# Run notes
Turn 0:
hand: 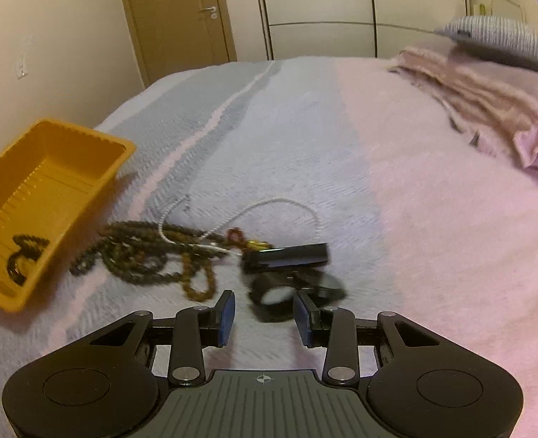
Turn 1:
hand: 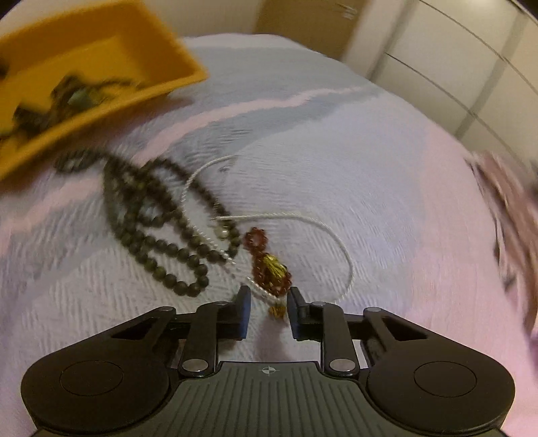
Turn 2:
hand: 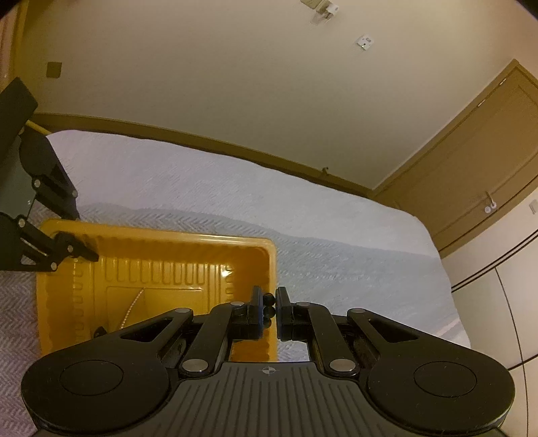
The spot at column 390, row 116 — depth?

151.0 centimetres

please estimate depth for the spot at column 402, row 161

201.4 centimetres

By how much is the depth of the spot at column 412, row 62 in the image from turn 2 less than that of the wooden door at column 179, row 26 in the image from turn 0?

61.6 centimetres

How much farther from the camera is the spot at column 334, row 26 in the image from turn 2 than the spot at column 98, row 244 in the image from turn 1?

76.8 centimetres

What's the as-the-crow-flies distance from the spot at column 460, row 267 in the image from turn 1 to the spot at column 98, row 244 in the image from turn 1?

36.7 centimetres

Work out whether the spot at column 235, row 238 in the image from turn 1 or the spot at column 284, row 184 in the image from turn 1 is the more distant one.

the spot at column 284, row 184 in the image from turn 1

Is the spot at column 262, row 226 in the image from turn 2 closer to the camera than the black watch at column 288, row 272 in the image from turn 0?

no

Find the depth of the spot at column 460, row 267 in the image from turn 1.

24.3 centimetres

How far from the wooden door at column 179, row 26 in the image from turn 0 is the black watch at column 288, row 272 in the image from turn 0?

239.7 centimetres

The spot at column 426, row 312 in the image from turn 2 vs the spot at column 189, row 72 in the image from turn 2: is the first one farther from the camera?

no

